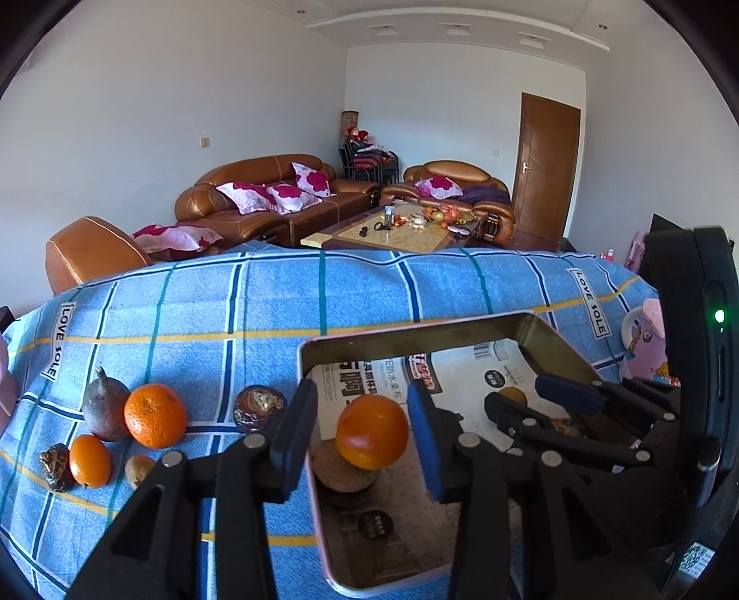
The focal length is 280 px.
1. depth check: the orange seen at (372,431) vs the dark fruit seen at (258,408), which is farther
the dark fruit
2. Is pixel (530,136) farther from the camera than the blue checked cloth seen at (277,295), or is it the other way around?
pixel (530,136)
3. What's the z-distance of pixel (301,304) from the camera in mm?
approximately 234 mm
